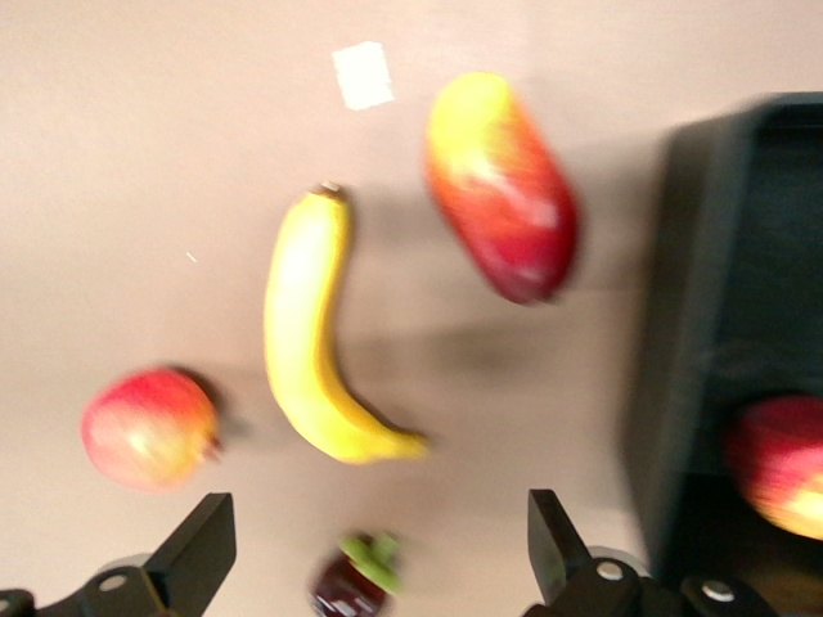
Would sliding the whole banana a little rightward in the image bring it nearer to the pinkish-red round fruit seen at (148,428)?
no
Which way would a fan aimed from the whole banana at the pinkish-red round fruit seen at (148,428) push the air, left or right as seen by the camera?
left
Of the two sideways gaps around the box seen at (733,257), is the gap to the left border the smaller one?
no
If someone blew on the box seen at (733,257) from the side facing the middle of the photo, which way would it drift in the image, left or right?
right
